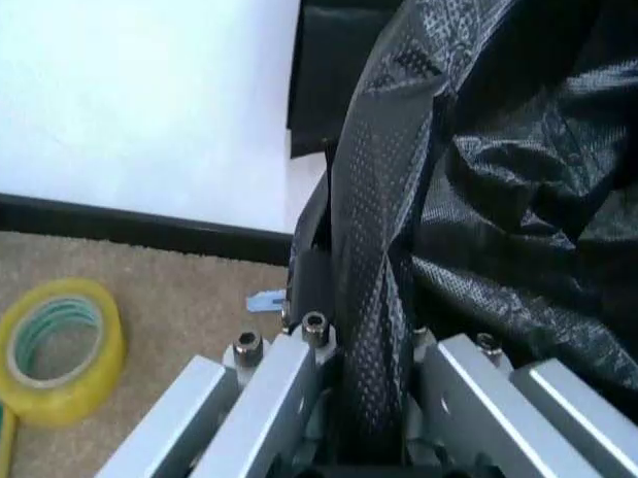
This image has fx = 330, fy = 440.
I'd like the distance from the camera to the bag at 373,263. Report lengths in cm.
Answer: 8.7 cm
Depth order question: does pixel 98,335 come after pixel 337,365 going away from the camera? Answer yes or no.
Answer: yes
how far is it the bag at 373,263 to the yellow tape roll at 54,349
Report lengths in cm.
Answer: 46.1 cm
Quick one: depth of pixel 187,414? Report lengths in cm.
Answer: 6.9 cm
